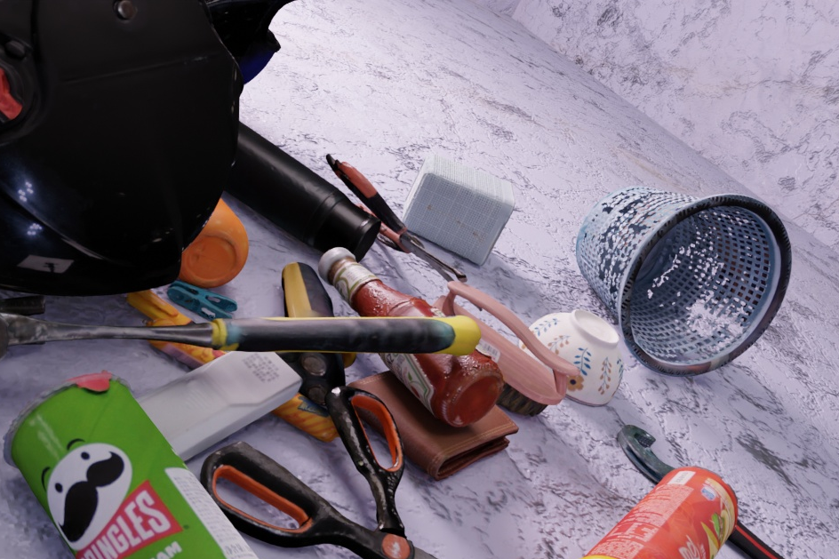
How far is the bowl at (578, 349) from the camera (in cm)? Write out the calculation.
Opposite edges: (552, 312), (604, 405)
Real size ≈ 11.0 cm
Apparent size = √((604 − 552)² + (405 − 312)²) = 107 px
Focal length ≈ 820 px
Distance from the camera = focal length × real size / apparent size = 820 × 11.0 / 107 = 84.3 cm
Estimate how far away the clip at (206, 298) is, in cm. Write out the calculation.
Opposite edges: (167, 289), (233, 315)
Real size ≈ 5.5 cm
Apparent size = √((233 − 167)² + (315 − 289)²) = 71 px
Distance from the camera = focal length × real size / apparent size = 820 × 5.5 / 71 = 63.5 cm
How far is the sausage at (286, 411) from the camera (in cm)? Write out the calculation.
Opposite edges: (153, 323), (336, 434)
Real size ≈ 15.1 cm
Apparent size = √((336 − 153)² + (434 − 323)²) = 214 px
Distance from the camera = focal length × real size / apparent size = 820 × 15.1 / 214 = 57.9 cm
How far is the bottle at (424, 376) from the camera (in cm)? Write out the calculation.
Opposite edges: (319, 259), (489, 411)
Real size ≈ 18.4 cm
Apparent size = √((489 − 319)² + (411 − 259)²) = 228 px
Distance from the camera = focal length × real size / apparent size = 820 × 18.4 / 228 = 66.2 cm
